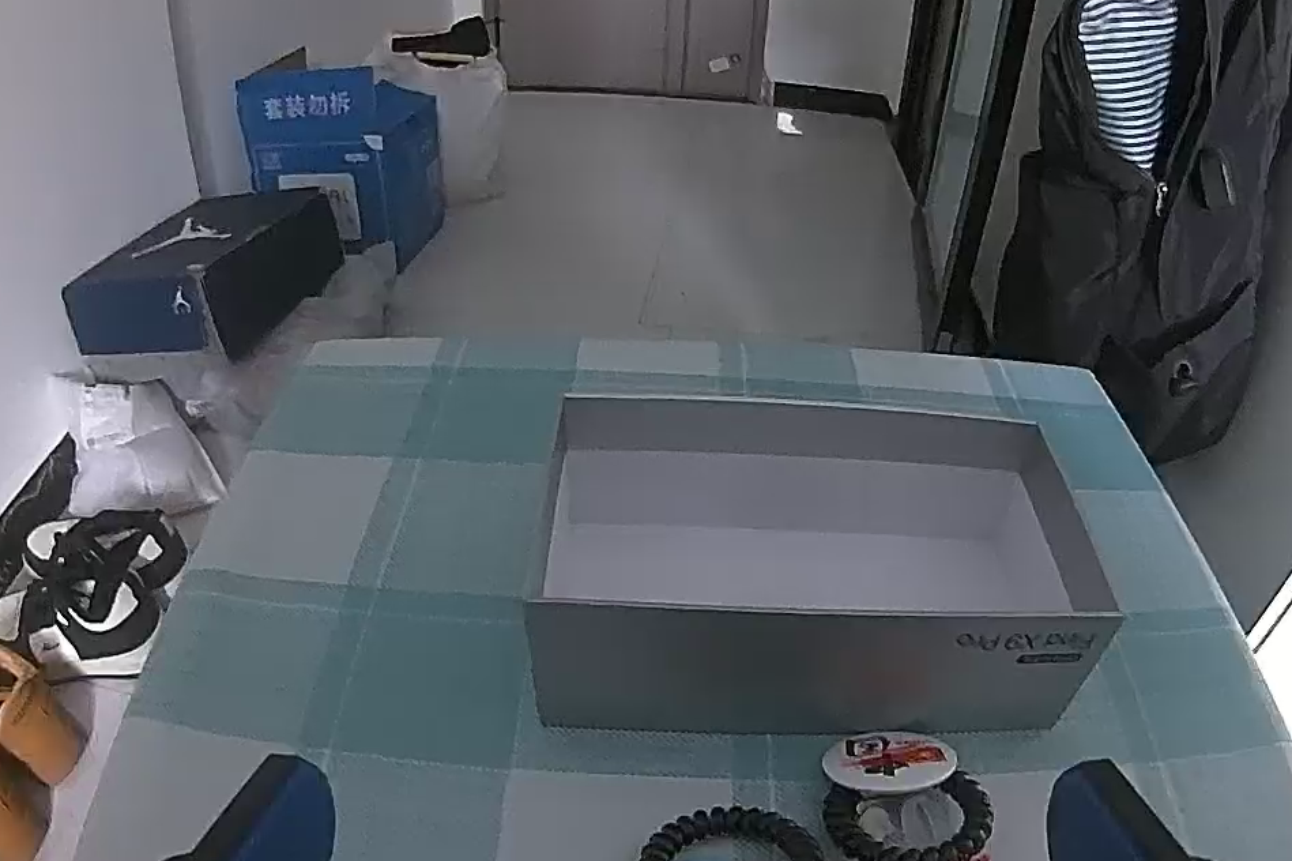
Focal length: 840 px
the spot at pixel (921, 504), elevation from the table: 1.6 cm.
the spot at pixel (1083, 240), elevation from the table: 2.7 cm.
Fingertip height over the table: 12.1 cm.
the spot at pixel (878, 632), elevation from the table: 5.4 cm.
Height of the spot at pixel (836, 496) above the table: 1.9 cm.
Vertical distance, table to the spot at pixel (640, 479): 2.3 cm.
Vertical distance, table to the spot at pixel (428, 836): 0.0 cm.
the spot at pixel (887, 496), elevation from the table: 2.0 cm.
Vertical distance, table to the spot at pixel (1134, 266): 2.4 cm.
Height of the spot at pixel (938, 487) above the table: 2.5 cm.
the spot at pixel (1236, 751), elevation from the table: 0.0 cm.
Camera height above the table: 23.9 cm.
